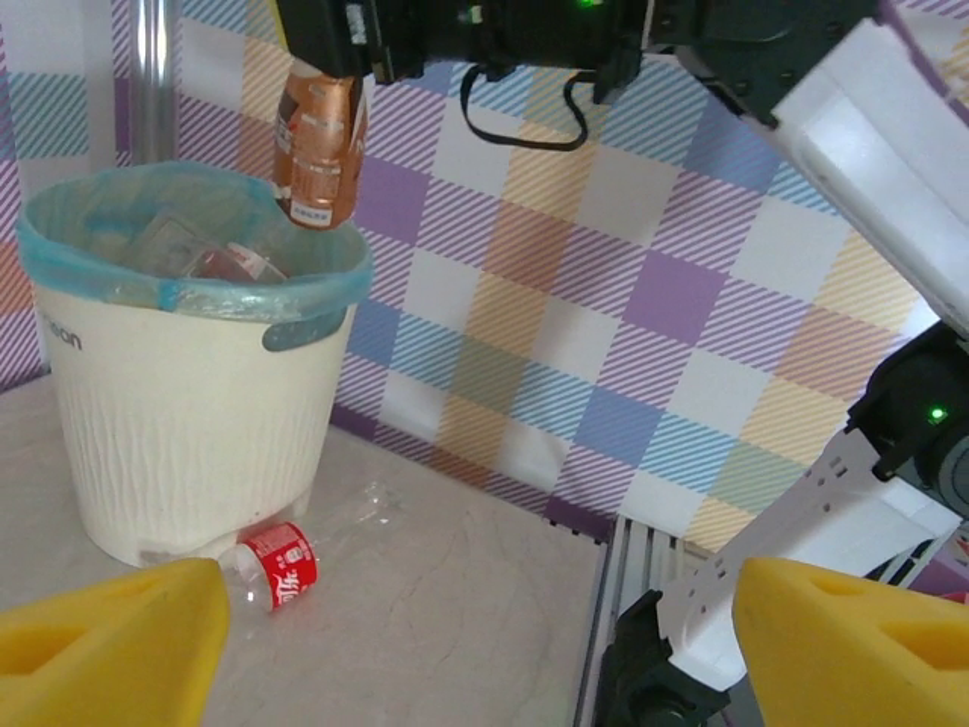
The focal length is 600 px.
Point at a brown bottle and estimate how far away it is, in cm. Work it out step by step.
Pixel: (321, 121)
Edges: (275, 140), (362, 152)
Size in pixels = sqrt((362 - 275)^2 + (152 - 140)^2) = 88 px
Real size ≈ 5.3 cm
Depth = focal length * real size / size in pixels = 600 * 5.3 / 88 = 36.1 cm
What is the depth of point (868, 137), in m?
0.256
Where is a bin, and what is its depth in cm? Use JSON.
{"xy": [197, 385], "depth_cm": 42.9}
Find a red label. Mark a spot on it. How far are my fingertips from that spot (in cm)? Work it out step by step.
Where the fingertips would meet: at (480, 590), depth ≈ 9.3 cm
Red label: at (283, 552), depth ≈ 52.0 cm
Ahead = object depth - fingertip depth = 52.0 - 9.3 = 42.7 cm
Right of the fingertips ≈ -16.9 cm
Down from the fingertips ≈ 12.9 cm
Straight-line distance = sqrt(ahead^2 + right^2 + down^2) = sqrt(42.7^2 + (-16.9)^2 + 12.9^2) = 47.7 cm
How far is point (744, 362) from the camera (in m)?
0.661
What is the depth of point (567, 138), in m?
0.629
